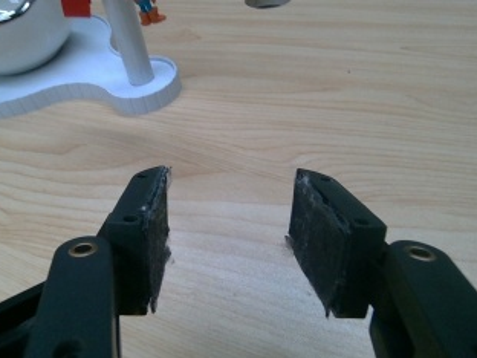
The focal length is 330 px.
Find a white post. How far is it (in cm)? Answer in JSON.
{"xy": [118, 20], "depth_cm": 22.3}
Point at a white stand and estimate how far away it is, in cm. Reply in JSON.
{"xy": [130, 80], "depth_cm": 25.6}
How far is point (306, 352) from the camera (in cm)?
13.5
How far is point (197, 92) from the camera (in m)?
0.26
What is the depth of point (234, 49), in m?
0.29
